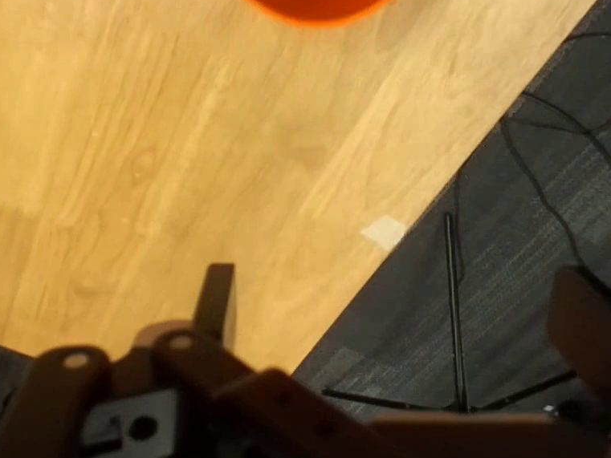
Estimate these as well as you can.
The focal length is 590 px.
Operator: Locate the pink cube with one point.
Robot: Not found.
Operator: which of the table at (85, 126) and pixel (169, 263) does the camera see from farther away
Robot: Pixel (169, 263).
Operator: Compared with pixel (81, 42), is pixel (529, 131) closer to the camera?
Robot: No.
